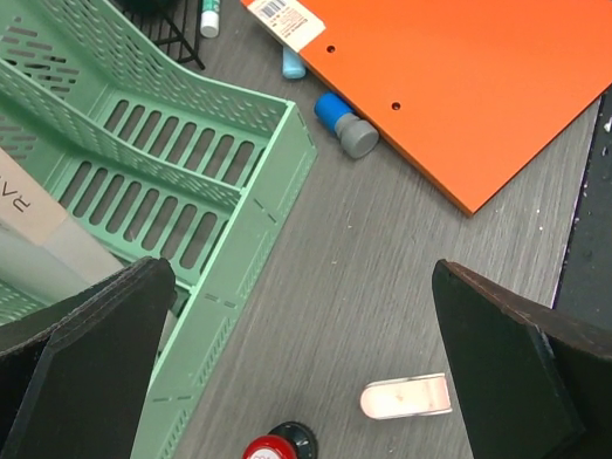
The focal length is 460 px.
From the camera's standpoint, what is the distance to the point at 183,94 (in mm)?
436

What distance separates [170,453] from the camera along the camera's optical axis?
1.241 feet

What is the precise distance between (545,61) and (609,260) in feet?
0.580

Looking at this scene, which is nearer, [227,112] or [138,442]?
[138,442]

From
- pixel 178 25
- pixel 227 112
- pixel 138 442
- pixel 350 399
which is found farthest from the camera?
pixel 178 25

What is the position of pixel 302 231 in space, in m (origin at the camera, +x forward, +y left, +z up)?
(0.417, 0.003, -0.001)

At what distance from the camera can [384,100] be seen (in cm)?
40.6

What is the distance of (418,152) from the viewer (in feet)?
1.273

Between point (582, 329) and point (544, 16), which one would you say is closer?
point (582, 329)

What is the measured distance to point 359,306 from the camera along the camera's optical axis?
15.21 inches

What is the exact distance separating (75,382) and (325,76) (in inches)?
14.86

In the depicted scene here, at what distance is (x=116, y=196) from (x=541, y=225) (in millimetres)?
400

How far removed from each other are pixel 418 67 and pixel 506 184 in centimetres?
13.1

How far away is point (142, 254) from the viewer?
443mm

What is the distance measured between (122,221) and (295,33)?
0.832ft

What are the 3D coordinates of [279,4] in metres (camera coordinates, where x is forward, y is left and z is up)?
(0.450, 0.027, 0.225)

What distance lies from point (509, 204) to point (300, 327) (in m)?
0.205

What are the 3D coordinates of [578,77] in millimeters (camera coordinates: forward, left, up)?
(382, -233, 129)

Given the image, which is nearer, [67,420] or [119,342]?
[67,420]

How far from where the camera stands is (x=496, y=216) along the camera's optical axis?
383 millimetres

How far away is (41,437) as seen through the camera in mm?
80

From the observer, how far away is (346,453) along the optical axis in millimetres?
356

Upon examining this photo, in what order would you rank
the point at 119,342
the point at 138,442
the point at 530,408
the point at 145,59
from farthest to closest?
the point at 145,59 > the point at 138,442 > the point at 119,342 > the point at 530,408
